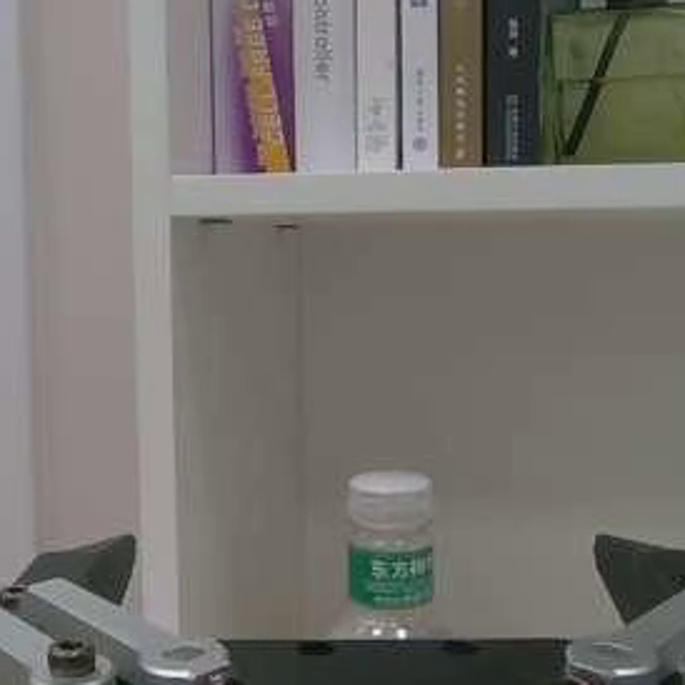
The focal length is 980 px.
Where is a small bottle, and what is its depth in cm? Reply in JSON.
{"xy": [388, 551], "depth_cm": 44.2}
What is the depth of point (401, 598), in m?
0.444
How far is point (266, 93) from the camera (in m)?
0.481
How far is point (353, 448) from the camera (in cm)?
66.7
